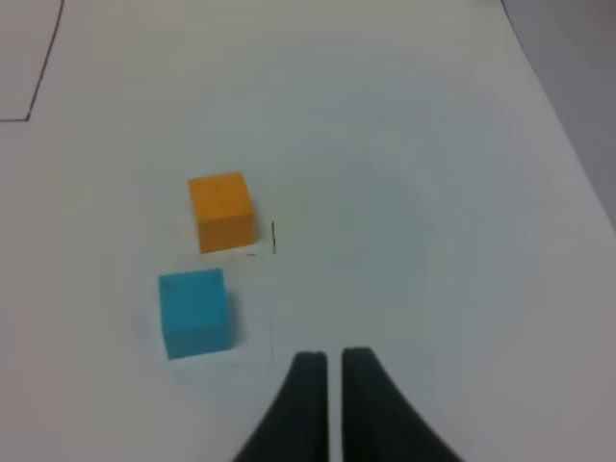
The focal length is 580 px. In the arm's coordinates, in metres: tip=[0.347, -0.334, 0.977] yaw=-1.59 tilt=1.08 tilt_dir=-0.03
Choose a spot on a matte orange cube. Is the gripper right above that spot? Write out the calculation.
Matte orange cube: pixel (222, 210)
Where the gripper would land: below the picture
Offset right in the picture ≈ -0.057 m
Offset up in the picture ≈ 0.219 m
Picture right, in the arm's axes = (cos(yaw), sin(yaw)) = (cos(-1.59), sin(-1.59)) = (-0.019, -1.000)
Picture up, in the arm's axes = (-sin(yaw), cos(yaw)) = (1.000, -0.019)
Move = offset right · picture right + offset up · picture up = -0.057 · (-0.019, -1.000) + 0.219 · (1.000, -0.019) = (0.220, 0.053) m
Goal = tip + move = (0.347, -0.334) + (0.220, 0.053) = (0.567, -0.281) m
Distance to move = √(0.220² + 0.053²) = 0.226 m
Lined up (within 0.02 m)? 0.226 ≥ 0.02, so no
